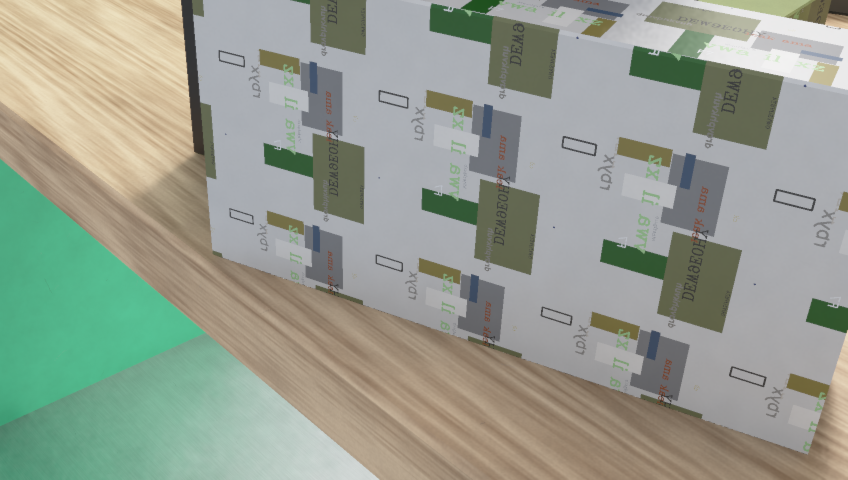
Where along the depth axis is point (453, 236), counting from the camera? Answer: 27.9 centimetres
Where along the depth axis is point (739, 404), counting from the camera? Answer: 26.2 centimetres
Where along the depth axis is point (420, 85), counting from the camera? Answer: 26.1 centimetres
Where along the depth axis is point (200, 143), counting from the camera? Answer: 37.9 centimetres
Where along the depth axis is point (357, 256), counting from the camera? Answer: 29.8 centimetres
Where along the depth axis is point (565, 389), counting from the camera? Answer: 27.8 centimetres
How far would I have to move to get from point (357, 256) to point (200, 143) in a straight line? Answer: 11.0 centimetres
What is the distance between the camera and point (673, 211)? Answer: 24.5 centimetres
